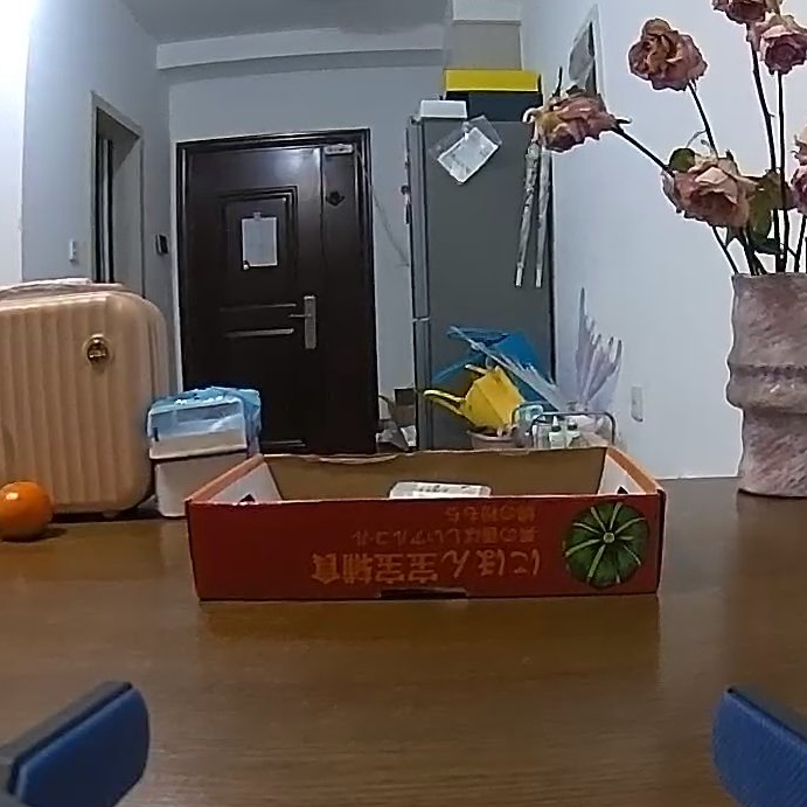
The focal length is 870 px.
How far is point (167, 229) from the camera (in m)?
4.874
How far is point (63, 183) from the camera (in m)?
3.245
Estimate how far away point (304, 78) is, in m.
4.841
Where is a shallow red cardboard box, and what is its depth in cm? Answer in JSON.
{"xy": [563, 521], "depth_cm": 57.2}
